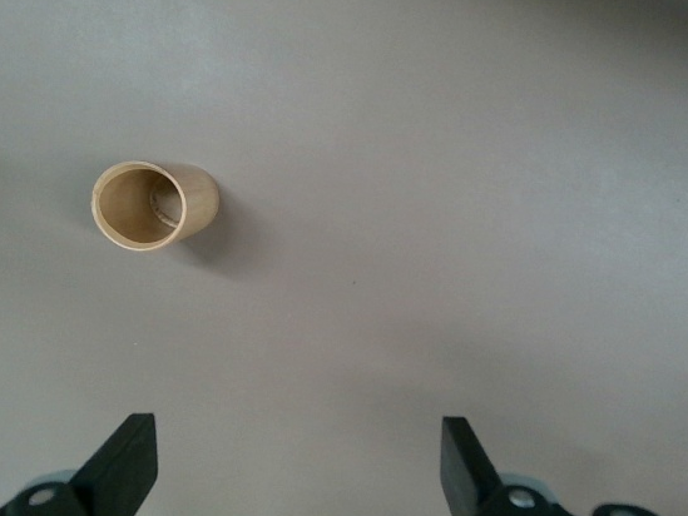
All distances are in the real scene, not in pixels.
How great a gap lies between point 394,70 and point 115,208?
0.325 m

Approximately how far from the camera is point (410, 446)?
0.612 meters

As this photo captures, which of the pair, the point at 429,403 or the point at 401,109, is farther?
the point at 429,403

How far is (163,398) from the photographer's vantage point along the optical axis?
595mm

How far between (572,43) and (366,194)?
278 millimetres

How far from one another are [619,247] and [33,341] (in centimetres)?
70.9

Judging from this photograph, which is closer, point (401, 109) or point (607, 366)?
point (401, 109)

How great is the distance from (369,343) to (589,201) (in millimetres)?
305

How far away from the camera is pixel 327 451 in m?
0.612

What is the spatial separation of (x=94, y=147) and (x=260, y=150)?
0.614ft

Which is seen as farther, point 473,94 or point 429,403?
point 429,403

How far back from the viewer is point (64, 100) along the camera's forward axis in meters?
0.528

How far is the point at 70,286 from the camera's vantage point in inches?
22.32

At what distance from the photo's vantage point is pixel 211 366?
588mm

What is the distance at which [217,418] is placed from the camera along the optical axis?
1.972 ft

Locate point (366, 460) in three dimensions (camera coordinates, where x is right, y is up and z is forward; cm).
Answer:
(2.8, -25.6, 61.5)

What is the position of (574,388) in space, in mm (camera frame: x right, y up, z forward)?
(285, -162, 601)

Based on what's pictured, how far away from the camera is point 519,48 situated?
527 millimetres

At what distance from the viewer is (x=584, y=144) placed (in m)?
0.547

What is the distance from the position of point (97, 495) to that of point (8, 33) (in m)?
0.588

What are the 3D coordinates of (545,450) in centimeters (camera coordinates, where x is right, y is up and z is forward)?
(25.5, -24.3, 61.6)
